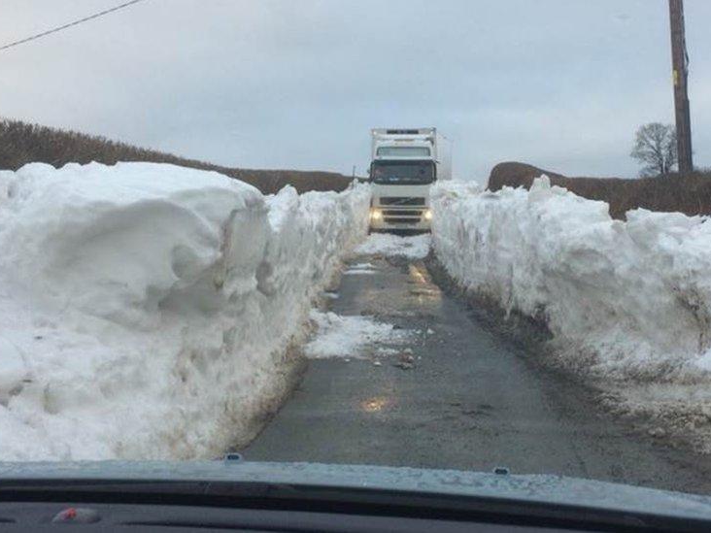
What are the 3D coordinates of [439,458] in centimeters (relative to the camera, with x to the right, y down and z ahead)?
(66, 152, 841)

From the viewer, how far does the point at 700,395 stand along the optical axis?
10.0 metres

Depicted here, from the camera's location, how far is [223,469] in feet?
12.3

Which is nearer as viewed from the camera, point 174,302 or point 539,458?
point 539,458

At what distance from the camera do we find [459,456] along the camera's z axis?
8.47 m

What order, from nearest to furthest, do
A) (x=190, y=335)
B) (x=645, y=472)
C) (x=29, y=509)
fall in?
1. (x=29, y=509)
2. (x=645, y=472)
3. (x=190, y=335)

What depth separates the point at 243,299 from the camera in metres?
11.7

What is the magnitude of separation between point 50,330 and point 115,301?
72 cm

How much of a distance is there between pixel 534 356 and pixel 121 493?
10789 mm

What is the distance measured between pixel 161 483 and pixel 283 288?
11212mm

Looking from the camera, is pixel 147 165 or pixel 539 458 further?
pixel 147 165

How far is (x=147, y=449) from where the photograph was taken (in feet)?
25.5

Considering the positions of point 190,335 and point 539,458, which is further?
point 190,335

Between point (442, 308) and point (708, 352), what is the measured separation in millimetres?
8261

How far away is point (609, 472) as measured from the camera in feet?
25.9

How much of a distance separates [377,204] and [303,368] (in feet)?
89.1

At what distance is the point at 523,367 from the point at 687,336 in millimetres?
2125

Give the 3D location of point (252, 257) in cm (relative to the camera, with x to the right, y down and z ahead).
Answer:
(-115, -10, 1200)

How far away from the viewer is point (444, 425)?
969cm

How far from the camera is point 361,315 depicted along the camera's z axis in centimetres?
1742

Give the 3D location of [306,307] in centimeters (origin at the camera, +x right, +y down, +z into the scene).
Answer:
(-76, 63, 1664)

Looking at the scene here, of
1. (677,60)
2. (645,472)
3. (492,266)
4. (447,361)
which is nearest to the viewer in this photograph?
(645,472)

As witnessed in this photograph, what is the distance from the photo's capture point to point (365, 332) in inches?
606
